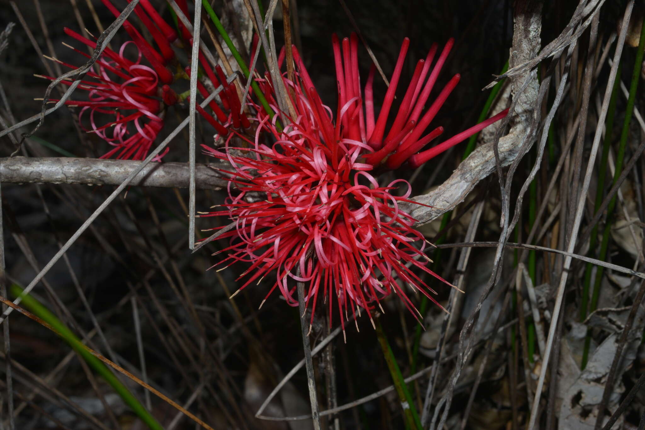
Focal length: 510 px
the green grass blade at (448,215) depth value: 9.2 in.
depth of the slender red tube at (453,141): 7.2 in.
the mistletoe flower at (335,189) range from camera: 7.0 in.
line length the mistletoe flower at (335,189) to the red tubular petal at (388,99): 1.5 in.
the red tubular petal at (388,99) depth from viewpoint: 7.2 in.
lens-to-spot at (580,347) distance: 10.3 in.
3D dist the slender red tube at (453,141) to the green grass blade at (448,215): 2.3 in.
